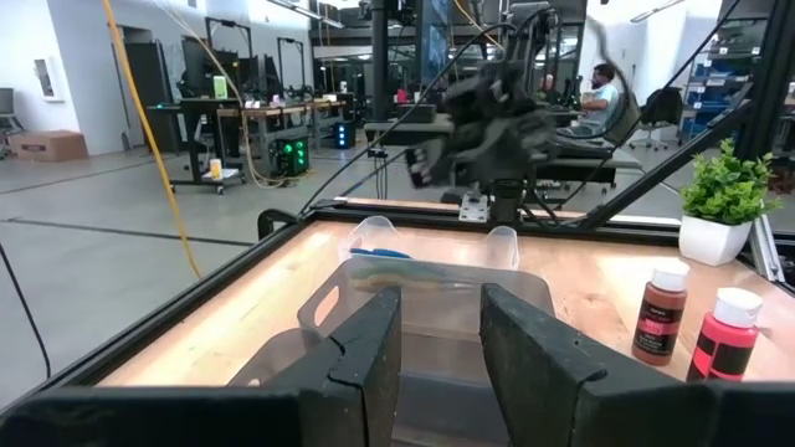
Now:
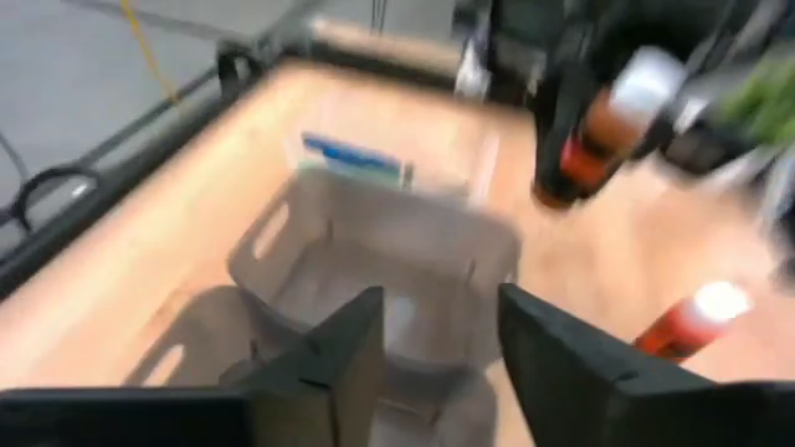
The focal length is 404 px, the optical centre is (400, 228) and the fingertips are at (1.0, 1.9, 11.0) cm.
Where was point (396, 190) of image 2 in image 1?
[427, 261]
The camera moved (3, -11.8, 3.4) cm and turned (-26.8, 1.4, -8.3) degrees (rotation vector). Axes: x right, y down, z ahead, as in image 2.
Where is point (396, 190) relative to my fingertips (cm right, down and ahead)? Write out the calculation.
Same point in image 1: (427, 261)
Lens distortion: small
Corrected for the turn = (427, 261) rotated by (26.8, -1.4, 8.3) degrees = (428, 68)
Shift in y = 68 - 190 = -122 px
Pixels from centre = 68 - 228 = -160 px
Depth = (focal length * move down - pixels from centre * move ahead) / shift = (404 * (-11.8) - (-160) * 3.4) / (-122) = (-4767.2 - (-544)) / (-122) = -4223.2 / (-122) = 34.6 cm
Right of the camera = (x - centre x) * depth / focal length = (396 - 400) * 34.6 / 404 = -0.3 cm
Down from the camera = (y - centre y) * depth / focal length = (190 - 228) * 34.6 / 404 = -3.3 cm
From the fingertips = (right, down, depth) - fingertips = (-0.3, -3.3, 34.6) - (1.0, 1.9, 11.0) = (-1.3, -5.2, 23.6) cm
Between the fingers? no
